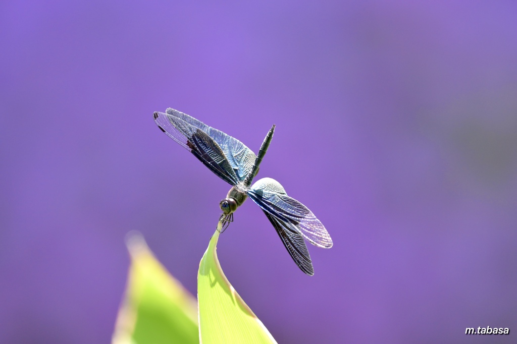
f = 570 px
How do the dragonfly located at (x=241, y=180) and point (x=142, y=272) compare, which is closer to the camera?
Point (x=142, y=272)

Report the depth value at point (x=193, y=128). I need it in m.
About 0.178m

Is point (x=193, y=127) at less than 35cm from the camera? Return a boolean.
True

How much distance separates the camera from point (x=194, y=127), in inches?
About 7.0in

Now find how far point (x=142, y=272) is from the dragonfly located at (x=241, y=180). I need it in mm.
About 43mm

